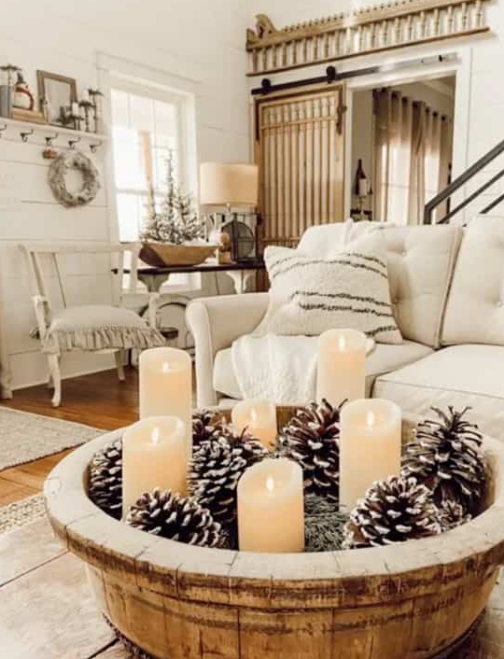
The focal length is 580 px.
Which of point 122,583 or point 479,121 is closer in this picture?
point 122,583

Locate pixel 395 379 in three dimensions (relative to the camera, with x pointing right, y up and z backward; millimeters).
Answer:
(427, -149, -1734)

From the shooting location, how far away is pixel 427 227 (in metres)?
2.36

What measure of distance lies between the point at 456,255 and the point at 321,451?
1.68 meters

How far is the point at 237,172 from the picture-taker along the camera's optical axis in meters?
4.28

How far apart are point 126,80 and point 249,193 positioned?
1.16 m

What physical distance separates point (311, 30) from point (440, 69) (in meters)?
1.14

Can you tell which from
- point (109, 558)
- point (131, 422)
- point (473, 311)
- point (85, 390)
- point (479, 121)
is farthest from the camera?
point (479, 121)

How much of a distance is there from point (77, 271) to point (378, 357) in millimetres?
2495

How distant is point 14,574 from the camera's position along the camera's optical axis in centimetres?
70

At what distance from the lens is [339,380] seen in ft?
2.86

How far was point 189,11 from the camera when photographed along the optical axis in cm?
461

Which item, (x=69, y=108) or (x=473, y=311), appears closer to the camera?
(x=473, y=311)

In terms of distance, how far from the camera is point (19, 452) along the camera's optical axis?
2392 millimetres

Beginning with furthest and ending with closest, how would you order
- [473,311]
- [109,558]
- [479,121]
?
[479,121], [473,311], [109,558]

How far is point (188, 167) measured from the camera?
4.73 m

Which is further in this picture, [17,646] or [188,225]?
[188,225]

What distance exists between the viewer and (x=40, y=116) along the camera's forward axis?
3451 millimetres

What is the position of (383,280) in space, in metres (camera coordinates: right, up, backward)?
(0.49, 0.18, -2.18)

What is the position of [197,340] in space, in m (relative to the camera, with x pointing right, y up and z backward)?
(-0.19, -0.04, -2.06)

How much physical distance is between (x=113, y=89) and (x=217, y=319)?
108 inches

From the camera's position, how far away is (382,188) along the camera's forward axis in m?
6.33

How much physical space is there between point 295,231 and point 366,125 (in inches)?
68.6
